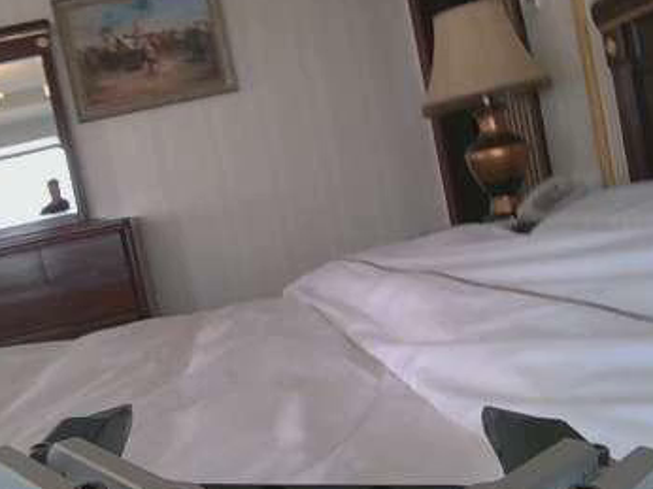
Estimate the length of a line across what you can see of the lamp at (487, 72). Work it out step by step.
Real span ≈ 57.3 cm
Edge pixels: (474, 177), (496, 1)
Span in the image = √((496 - 474)² + (177 - 1)²) = 177 px
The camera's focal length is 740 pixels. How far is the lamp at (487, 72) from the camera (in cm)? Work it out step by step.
Depth = focal length × real span / span in the image = 740 × 57.3 / 177 = 239.6 cm
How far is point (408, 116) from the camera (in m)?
3.728
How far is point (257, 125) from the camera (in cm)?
365.3
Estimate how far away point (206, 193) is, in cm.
364.3
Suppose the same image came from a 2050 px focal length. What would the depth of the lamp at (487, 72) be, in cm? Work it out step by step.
Depth = focal length × real span / span in the image = 2050 × 57.3 / 177 = 663.6 cm
